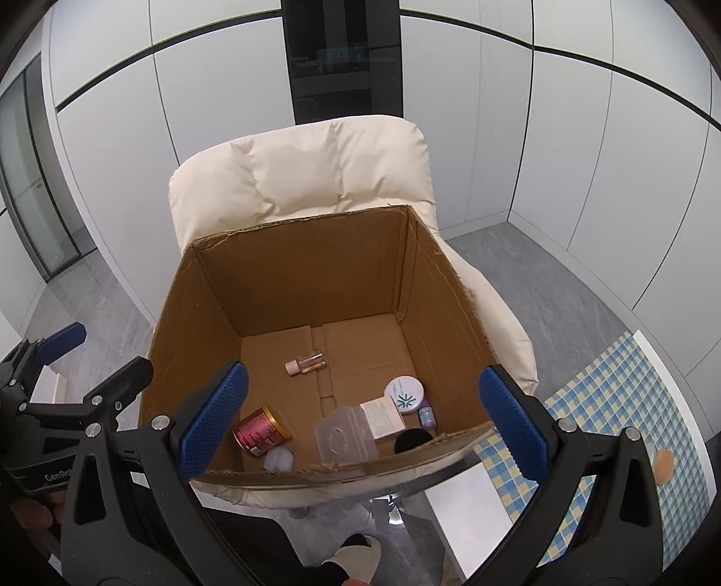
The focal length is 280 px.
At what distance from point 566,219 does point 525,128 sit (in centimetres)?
50.8

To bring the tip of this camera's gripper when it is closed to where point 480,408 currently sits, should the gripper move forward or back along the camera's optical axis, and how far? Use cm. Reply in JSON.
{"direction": "forward", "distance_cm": 9.4}

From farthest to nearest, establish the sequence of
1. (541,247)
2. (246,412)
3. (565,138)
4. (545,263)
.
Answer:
(541,247), (545,263), (565,138), (246,412)

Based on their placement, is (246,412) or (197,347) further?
(246,412)

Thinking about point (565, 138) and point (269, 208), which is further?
point (565, 138)

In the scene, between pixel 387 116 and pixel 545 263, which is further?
pixel 545 263

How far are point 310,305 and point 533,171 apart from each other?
4.472ft

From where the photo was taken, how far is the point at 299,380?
40.5 centimetres

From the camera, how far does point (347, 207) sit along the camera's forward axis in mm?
543

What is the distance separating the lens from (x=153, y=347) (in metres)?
0.203

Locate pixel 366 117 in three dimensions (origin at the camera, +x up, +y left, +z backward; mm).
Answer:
(330, -9, -481)

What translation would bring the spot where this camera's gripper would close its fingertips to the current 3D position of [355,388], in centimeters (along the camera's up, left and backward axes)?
(-12.1, 1.1, -26.7)

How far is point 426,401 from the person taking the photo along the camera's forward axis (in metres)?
0.367

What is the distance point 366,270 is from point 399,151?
0.808 feet

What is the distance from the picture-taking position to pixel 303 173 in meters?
0.486

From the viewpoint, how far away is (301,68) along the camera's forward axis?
2.008 feet

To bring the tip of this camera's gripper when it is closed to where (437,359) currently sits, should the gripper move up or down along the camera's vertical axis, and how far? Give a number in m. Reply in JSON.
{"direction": "down", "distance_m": 0.061}

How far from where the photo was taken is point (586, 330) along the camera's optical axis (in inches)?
34.90

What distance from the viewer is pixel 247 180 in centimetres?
46.4

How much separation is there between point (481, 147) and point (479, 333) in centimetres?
115.0

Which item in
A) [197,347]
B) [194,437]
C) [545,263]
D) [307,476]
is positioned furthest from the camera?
[545,263]

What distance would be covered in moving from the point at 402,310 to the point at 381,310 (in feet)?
0.126

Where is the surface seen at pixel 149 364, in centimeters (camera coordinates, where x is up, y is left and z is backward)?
(-4.8, 12.6, -12.4)

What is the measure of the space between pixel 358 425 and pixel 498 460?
0.187m

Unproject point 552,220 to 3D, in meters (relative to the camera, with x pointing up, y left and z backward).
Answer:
(0.329, -0.981, -1.161)

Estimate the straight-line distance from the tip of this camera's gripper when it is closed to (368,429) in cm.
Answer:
21.7

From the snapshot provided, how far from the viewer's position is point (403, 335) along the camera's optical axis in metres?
0.463
